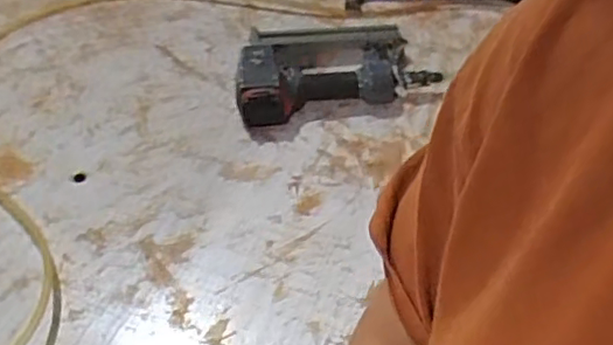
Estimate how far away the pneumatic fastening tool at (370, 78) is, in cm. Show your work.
Edges: (235, 81), (442, 73)
Actual size across the line of sight: about 28.2 cm
Apparent size = sqrt((442 - 235)^2 + (81 - 73)^2) = 207 px
Focal length: about 670 px
Distance = focal length * actual size / apparent size = 670 * 28.2 / 207 = 91.3 cm
